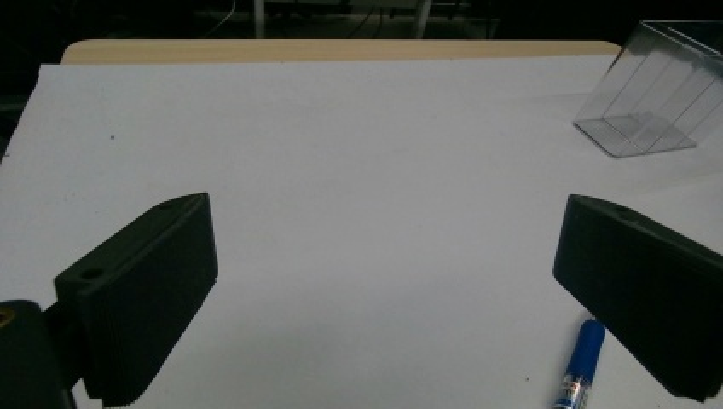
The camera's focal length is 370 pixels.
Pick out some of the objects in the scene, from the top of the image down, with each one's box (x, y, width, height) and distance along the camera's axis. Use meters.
1. clear plastic box: [575, 20, 148, 137]; 0.303 m
2. blue marker: [552, 319, 53, 90]; 0.185 m

